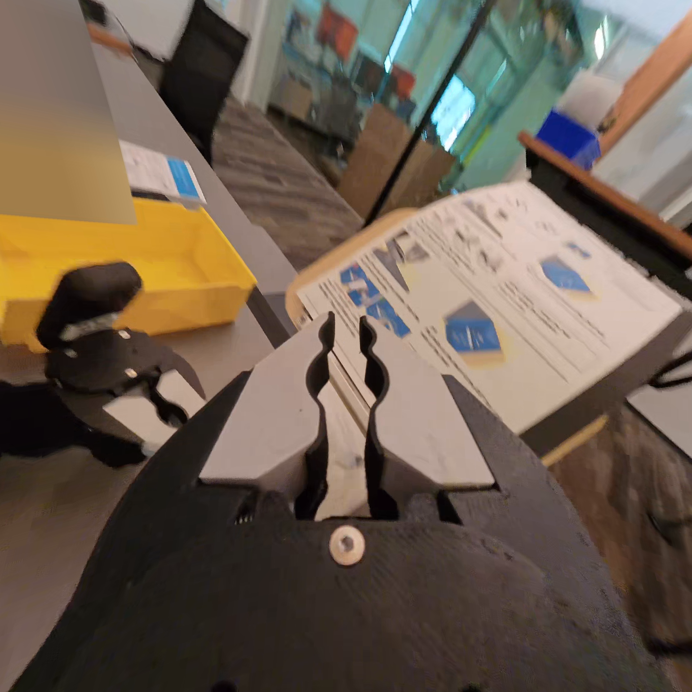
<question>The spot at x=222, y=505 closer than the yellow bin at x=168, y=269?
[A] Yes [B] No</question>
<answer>[A]</answer>
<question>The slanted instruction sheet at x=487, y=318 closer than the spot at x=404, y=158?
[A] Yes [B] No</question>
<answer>[A]</answer>
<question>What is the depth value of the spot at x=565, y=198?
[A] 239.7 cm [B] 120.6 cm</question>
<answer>[B]</answer>
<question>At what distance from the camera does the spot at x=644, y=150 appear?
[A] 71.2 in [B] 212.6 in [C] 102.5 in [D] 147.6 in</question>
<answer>[C]</answer>
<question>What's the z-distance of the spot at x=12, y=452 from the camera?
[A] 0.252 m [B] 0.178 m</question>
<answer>[A]</answer>
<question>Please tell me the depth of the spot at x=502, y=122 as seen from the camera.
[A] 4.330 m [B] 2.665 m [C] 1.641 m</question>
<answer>[A]</answer>
